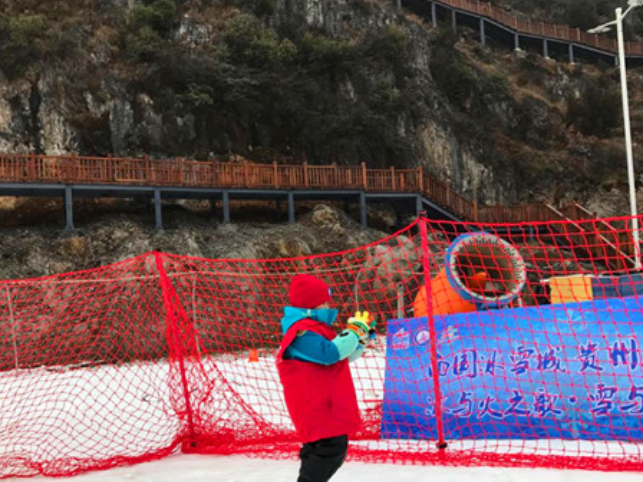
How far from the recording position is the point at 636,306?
4.61m

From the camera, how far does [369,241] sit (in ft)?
68.6

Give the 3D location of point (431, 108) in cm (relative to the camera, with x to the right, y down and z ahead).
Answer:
(510, -618, 2843)

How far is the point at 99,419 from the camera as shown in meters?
6.45

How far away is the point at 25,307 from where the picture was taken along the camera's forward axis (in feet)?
41.5

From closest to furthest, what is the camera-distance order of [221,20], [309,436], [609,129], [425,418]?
[309,436]
[425,418]
[221,20]
[609,129]

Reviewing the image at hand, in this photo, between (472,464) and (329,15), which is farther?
(329,15)

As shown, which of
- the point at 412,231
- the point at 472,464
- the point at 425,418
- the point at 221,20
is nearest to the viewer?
the point at 472,464

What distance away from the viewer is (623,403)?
443 centimetres

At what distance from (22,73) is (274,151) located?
33.0ft

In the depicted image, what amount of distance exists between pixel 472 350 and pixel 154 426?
3270 mm

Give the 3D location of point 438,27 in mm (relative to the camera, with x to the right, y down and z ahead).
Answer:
(6241, -11421, 32917)

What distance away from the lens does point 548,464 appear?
12.6 ft

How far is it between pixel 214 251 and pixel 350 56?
13.5 m

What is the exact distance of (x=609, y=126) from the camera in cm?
3365

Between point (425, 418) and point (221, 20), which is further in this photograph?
point (221, 20)

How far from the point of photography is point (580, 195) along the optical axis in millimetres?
30379

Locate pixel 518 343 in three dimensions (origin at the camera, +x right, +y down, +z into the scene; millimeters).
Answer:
(1583, 829, 4849)

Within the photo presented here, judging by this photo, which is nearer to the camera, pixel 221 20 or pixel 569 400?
pixel 569 400

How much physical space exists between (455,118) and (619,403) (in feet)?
86.4

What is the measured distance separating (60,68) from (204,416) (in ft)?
69.3

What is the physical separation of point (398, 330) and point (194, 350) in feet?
6.28

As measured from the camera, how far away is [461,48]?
35996 mm
